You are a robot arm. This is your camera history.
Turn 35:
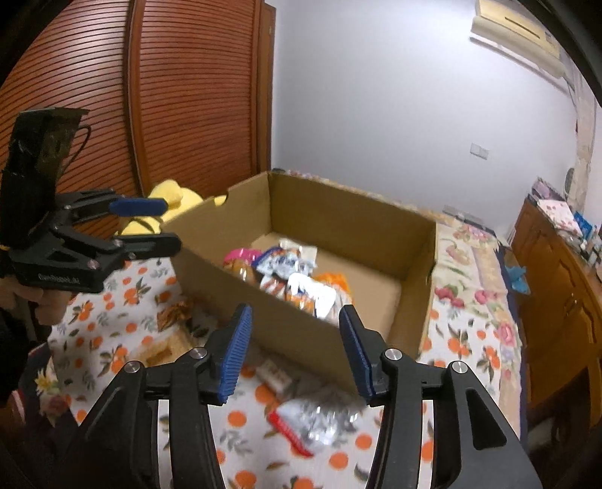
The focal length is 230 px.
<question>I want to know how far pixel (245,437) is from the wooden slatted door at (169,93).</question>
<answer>100.1 centimetres.</answer>
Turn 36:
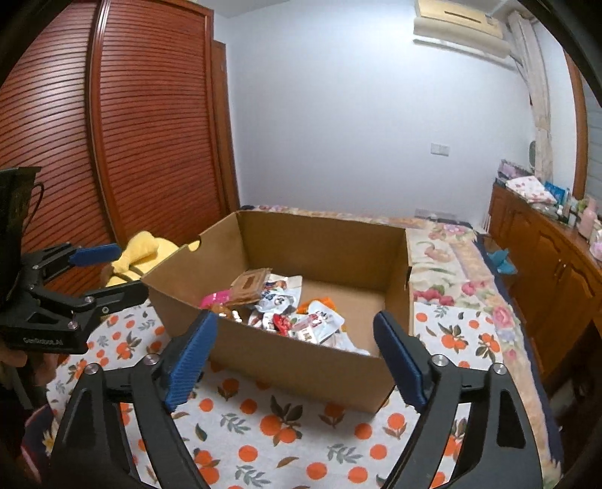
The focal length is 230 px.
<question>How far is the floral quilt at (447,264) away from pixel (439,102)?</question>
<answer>140.7 centimetres.</answer>
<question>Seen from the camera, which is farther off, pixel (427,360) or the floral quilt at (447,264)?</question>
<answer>The floral quilt at (447,264).</answer>
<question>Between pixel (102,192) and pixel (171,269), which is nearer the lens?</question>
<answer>Pixel (171,269).</answer>
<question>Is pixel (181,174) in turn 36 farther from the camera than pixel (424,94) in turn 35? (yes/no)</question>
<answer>No.</answer>
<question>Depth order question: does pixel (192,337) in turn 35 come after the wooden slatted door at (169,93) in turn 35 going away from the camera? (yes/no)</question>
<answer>No.</answer>
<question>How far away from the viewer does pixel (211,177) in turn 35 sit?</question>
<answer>102.7 centimetres.</answer>
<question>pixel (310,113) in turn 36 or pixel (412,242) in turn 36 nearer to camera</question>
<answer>Pixel (412,242) in turn 36.</answer>
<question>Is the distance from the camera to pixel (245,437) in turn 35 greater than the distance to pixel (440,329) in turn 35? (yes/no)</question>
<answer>No.</answer>
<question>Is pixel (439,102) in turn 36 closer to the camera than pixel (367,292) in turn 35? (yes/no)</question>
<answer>No.</answer>
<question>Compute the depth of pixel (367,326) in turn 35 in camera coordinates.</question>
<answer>29.2 centimetres.</answer>
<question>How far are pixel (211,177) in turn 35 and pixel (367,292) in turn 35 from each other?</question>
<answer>94.8 centimetres.</answer>
